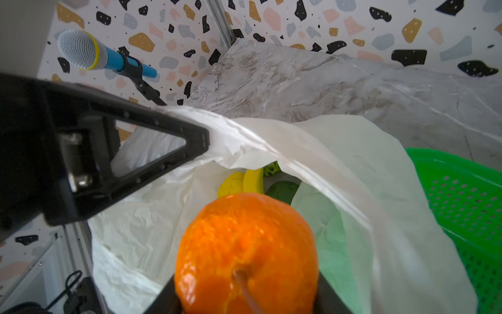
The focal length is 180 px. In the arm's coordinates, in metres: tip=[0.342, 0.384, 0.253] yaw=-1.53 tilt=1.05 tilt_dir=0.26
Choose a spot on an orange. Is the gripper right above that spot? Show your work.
Orange: at (247, 245)
Going straight down, the gripper lands at: (245, 256)
Gap right in the image ~ 0.014 m
Gap up in the image ~ 0.001 m
Image right, in the arm's axes = (cos(yaw), sin(yaw)) = (cos(-1.53), sin(-1.53)) = (0.041, -0.999)
Image up, in the arm's axes = (-sin(yaw), cos(yaw)) = (0.999, 0.041)
Move = gap right * image right + gap up * image up = 0.014 * (0.041, -0.999) + 0.001 * (0.999, 0.041) = (0.002, -0.014) m
Target = tip + move = (0.342, 0.384) + (0.002, -0.014) = (0.344, 0.370) m
Distance to move = sqrt(0.002**2 + (-0.014)**2) = 0.014 m
Lined up (within 0.02 m)? 0.014 < 0.02, so yes
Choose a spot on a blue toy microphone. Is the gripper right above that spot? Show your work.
Blue toy microphone: at (90, 52)
Going straight down, the gripper lands at: (245, 256)
Gap right in the image ~ -0.234 m
Gap up in the image ~ 0.258 m
Image right, in the arm's axes = (cos(yaw), sin(yaw)) = (cos(-1.53), sin(-1.53)) = (0.041, -0.999)
Image up, in the arm's axes = (-sin(yaw), cos(yaw)) = (0.999, 0.041)
Move = gap right * image right + gap up * image up = -0.234 * (0.041, -0.999) + 0.258 * (0.999, 0.041) = (0.248, 0.244) m
Target = tip + move = (0.342, 0.384) + (0.248, 0.244) = (0.590, 0.628) m
Distance to move = sqrt(0.248**2 + 0.244**2) = 0.348 m
Lined up (within 0.02 m)? 0.348 >= 0.02, so no
